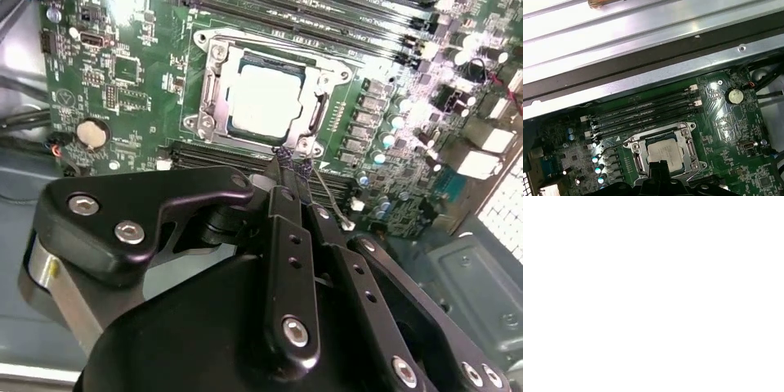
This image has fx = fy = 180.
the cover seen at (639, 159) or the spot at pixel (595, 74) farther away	the cover seen at (639, 159)
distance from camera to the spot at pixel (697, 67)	95 mm
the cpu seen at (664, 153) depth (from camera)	233 mm
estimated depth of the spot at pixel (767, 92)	262 mm
